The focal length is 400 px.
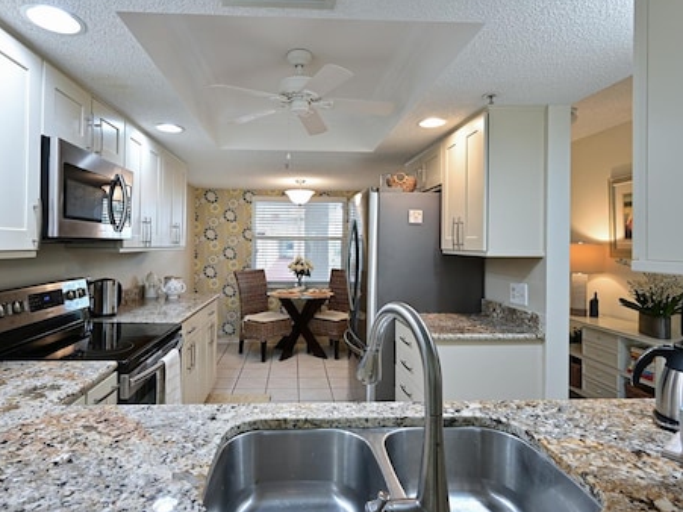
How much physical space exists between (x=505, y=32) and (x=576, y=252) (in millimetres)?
2550

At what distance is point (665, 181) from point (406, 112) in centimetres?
182

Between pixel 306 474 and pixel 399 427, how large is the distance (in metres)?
0.29

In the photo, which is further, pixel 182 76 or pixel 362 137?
pixel 362 137

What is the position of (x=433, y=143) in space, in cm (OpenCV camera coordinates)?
(73, -91, 326)

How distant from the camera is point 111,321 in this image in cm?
241

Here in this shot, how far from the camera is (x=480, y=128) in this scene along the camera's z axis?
2504 millimetres

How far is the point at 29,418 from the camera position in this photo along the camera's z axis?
38.7 inches

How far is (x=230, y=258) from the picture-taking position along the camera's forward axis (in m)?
5.72

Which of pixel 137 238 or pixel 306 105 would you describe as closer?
pixel 306 105

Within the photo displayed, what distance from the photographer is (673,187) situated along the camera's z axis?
0.87 meters

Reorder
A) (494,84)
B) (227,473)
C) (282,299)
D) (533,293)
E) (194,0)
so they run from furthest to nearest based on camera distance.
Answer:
1. (282,299)
2. (533,293)
3. (494,84)
4. (194,0)
5. (227,473)

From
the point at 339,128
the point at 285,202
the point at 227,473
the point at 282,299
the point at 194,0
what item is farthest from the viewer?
the point at 285,202

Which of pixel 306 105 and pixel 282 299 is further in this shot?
pixel 282 299

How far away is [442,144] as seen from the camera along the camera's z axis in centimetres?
308

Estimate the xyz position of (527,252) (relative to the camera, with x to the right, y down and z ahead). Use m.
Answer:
(1.10, -0.02, 2.47)

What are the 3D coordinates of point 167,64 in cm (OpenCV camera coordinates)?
(-90, -99, 197)

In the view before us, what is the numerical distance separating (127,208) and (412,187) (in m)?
2.09

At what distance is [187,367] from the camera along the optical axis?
2719 mm

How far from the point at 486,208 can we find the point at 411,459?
1.73 metres

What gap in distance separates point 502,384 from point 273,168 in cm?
302

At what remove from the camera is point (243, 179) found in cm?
494

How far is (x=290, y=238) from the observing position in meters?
5.83
